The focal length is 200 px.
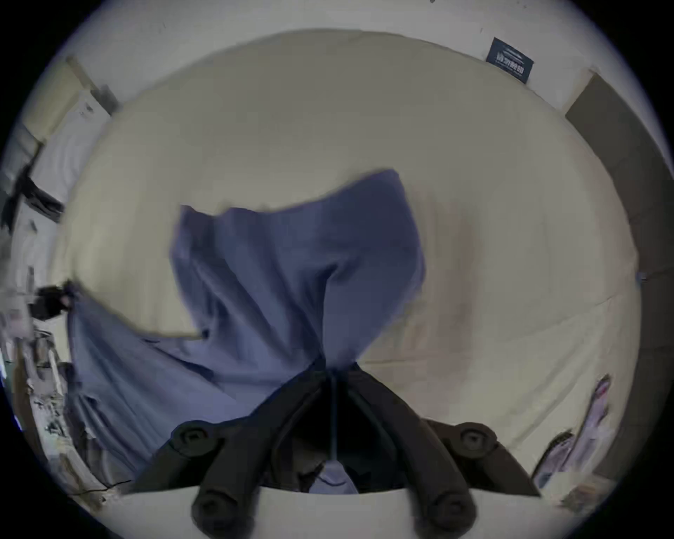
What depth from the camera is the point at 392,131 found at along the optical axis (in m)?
0.155

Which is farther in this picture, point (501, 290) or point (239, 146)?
point (239, 146)

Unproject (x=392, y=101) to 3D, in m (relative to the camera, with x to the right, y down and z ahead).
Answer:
(0.063, -0.191, 0.168)

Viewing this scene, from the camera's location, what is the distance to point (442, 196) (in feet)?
0.466

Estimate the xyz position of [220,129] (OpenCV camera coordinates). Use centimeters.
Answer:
(-12.8, -15.5, 16.0)

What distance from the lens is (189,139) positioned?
0.526 feet

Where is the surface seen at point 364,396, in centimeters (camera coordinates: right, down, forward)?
(1.1, 5.0, 6.9)

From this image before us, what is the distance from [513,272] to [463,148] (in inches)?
5.23

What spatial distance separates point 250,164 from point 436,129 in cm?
19.5

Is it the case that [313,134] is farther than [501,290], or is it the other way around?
[313,134]

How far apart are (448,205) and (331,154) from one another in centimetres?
10.7

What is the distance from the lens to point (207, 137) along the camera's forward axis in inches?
6.34

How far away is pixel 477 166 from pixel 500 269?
0.107m

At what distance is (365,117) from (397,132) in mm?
36

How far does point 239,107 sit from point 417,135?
7.83 inches

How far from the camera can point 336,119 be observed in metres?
0.157

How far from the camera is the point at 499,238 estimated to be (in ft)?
0.444

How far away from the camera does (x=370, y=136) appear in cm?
15.3

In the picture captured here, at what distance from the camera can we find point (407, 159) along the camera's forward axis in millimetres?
148

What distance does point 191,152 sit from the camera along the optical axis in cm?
16.4

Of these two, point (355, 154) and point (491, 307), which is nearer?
point (491, 307)
